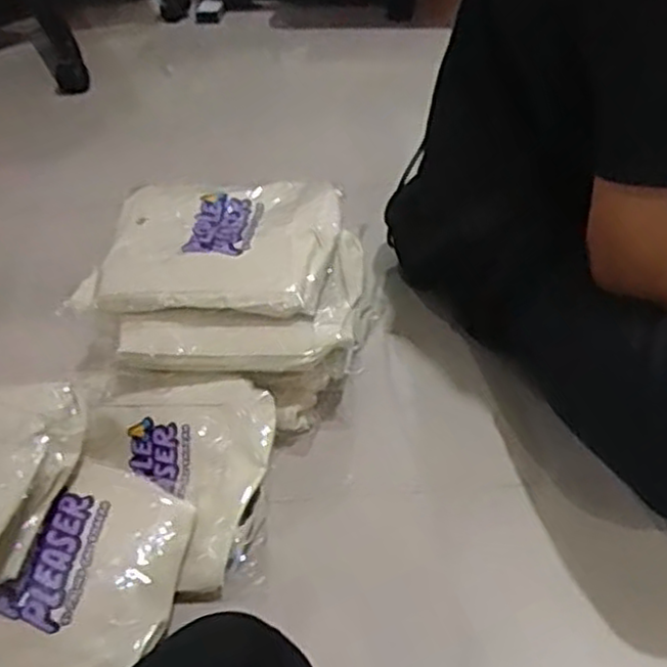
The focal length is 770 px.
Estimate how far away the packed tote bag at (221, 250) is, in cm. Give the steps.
Edge pixels: (80, 285), (323, 285)
Real span ~ 27.4 cm
Apparent span = 323 - 80 = 243 px
Distance from the camera = focal length * real span / apparent span = 770 * 27.4 / 243 = 86.8 cm
